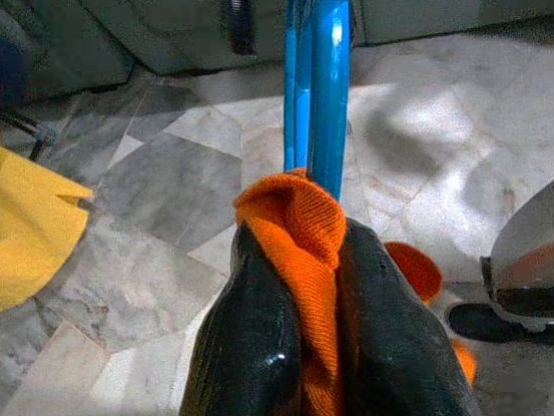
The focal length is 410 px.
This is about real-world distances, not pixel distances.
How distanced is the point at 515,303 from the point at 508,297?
0.010 metres

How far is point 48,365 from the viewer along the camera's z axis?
1.003 metres

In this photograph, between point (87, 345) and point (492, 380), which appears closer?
point (492, 380)

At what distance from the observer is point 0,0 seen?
1.112m

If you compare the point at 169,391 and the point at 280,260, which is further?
the point at 169,391

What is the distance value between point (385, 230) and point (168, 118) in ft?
2.531

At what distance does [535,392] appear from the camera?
26.92 inches

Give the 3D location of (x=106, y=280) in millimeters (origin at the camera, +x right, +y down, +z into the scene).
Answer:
(-451, 192, 1062)

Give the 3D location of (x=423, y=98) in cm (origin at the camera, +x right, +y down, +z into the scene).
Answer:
(37.8, -28.2, 104.8)

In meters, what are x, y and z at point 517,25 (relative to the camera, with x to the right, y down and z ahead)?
(0.623, -0.473, 1.048)

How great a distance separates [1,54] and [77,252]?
530 millimetres

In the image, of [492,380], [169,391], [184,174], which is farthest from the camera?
[184,174]

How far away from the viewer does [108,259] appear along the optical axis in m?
1.091

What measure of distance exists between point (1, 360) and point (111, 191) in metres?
0.531

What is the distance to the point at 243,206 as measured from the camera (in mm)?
86

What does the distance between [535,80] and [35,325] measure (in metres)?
1.416

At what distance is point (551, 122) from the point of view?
0.915 m

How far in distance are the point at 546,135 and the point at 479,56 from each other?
281 mm

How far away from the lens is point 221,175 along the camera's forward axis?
1115mm

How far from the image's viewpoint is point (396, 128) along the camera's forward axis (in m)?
1.039

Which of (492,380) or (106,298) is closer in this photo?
(492,380)

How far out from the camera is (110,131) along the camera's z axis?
4.399 ft

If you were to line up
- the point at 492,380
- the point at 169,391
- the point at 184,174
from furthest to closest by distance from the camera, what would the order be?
the point at 184,174 > the point at 169,391 > the point at 492,380
